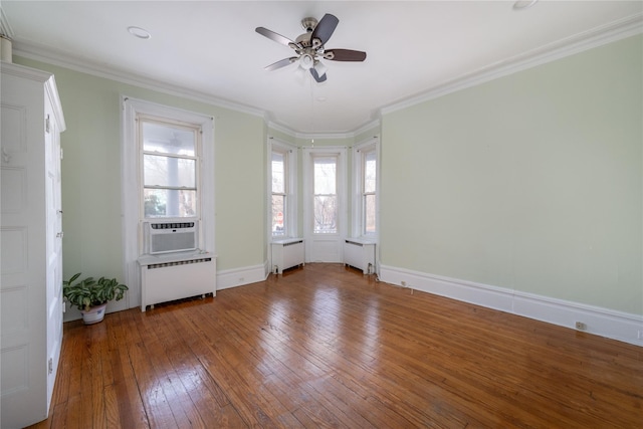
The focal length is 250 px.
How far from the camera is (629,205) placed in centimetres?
237

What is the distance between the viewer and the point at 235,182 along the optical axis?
4168 millimetres

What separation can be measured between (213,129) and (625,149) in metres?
4.81

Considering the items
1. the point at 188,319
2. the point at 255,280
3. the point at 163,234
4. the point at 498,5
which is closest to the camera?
the point at 498,5

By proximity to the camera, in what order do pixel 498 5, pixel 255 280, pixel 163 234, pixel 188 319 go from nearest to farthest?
pixel 498 5 < pixel 188 319 < pixel 163 234 < pixel 255 280

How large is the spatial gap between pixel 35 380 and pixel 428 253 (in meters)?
4.05

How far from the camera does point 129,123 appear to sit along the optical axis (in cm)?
321

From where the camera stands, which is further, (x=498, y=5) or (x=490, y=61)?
(x=490, y=61)

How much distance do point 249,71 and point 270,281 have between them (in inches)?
126

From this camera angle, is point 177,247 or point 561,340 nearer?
point 561,340

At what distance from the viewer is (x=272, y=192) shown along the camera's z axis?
5.24 meters

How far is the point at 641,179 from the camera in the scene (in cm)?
230

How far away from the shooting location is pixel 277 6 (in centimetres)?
210

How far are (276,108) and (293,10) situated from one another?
2.25m

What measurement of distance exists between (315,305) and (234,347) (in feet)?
3.99

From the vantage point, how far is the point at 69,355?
219 centimetres

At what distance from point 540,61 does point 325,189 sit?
13.0 feet

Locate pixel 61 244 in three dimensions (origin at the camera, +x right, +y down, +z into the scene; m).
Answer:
(-2.74, 0.32, 2.67)

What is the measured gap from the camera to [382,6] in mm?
2098

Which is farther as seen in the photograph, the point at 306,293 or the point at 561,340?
the point at 306,293

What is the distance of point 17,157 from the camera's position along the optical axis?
1.47 m

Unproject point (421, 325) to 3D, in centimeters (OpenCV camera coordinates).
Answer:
(110, 121, 277)

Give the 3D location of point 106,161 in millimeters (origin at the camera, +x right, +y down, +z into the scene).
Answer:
(-2611, -648, 3078)
